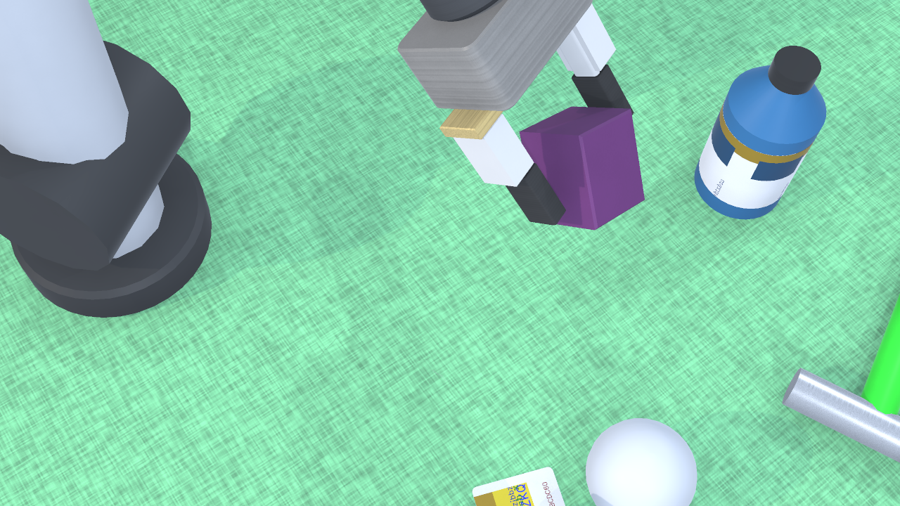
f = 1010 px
Q: I want to know how far the bottle at (x=761, y=135) is from the camera. (in millimeters) Leave out the unit.
A: 666
Q: What is the distance between the camera and the point at (x=844, y=425)? (in millimeters) Leave out the unit.
A: 650
Q: How far back from the lens is the block at (x=588, y=162)? (in millimeters) Leave out the unit.
A: 438
Q: Quick one: the point at (x=501, y=29) nearer the lens than the ball at (x=640, y=466)?
A: yes
Q: Depth estimate for the point at (x=576, y=431), please. (in millimeters) Leave out the unit.
A: 662
Q: Report the point-to-point distance between the block at (x=588, y=162) and the point at (x=844, y=425). (in millimeters) Leave out the unit.
A: 324
Q: What is the distance between the camera and the point at (x=123, y=45)? (in millimeters) Leave out the unit.
A: 811
Q: Find the distance between the point at (x=420, y=407) and the camera. (in millimeters) Leave out the unit.
A: 667
